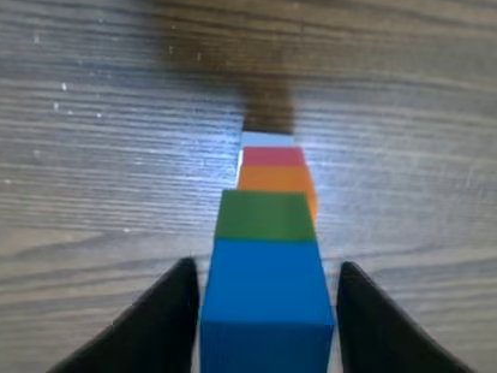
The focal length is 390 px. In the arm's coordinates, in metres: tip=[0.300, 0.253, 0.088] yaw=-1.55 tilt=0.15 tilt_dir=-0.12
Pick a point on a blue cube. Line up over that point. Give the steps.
Blue cube: pixel (267, 283)
Going straight down, the gripper lands at: (265, 281)
Error right in the picture ≈ 0.000 m
Error up in the picture ≈ 0.011 m
Picture right, in the arm's axes = (cos(yaw), sin(yaw)) = (cos(-1.55), sin(-1.55)) = (0.021, -1.000)
Picture up, in the arm's axes = (-sin(yaw), cos(yaw)) = (1.000, 0.021)
Move = error right · picture right + error up · picture up = 0.000 · (0.021, -1.000) + 0.011 · (1.000, 0.021) = (0.011, 0.000) m
Target = tip + move = (0.300, 0.253) + (0.011, 0.000) = (0.311, 0.253) m
Distance to move = √(0.011² + 0.000²) = 0.011 m
Lined up already (within 0.02 m)? 0.011 < 0.02, so yes
